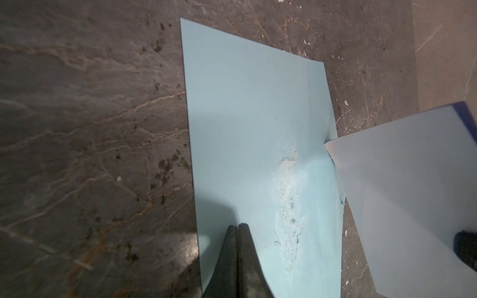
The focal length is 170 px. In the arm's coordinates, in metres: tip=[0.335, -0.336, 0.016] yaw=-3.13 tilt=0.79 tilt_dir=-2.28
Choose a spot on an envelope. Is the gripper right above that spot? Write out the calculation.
Envelope: pixel (245, 110)
Going straight down, the gripper lands at: (233, 234)
Gap right in the image ≈ 0.007 m
Gap up in the image ≈ 0.070 m
Image right, in the arm's axes = (cos(yaw), sin(yaw)) = (cos(-3.13), sin(-3.13)) = (-1.000, -0.012)
Image up, in the arm's axes = (-sin(yaw), cos(yaw)) = (0.012, -1.000)
Move = gap right × image right + gap up × image up = 0.007 × (-1.000, -0.012) + 0.070 × (0.012, -1.000) = (-0.006, -0.070) m
Target = tip + move = (0.335, -0.336) + (-0.006, -0.070) = (0.329, -0.406) m
Distance to move = √((-0.006)² + (-0.070)²) = 0.070 m
Lined up (within 0.02 m)? 0.070 ≥ 0.02, so no
